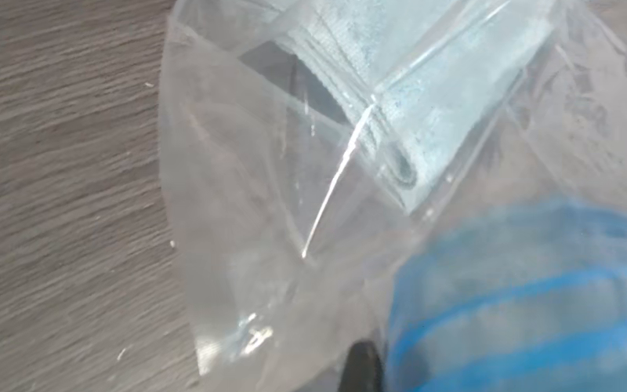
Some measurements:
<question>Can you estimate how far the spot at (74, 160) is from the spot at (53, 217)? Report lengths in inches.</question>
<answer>0.8</answer>
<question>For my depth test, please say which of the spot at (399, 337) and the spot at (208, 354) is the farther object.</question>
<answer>spot at (208, 354)</answer>
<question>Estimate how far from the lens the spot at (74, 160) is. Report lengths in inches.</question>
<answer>8.8</answer>
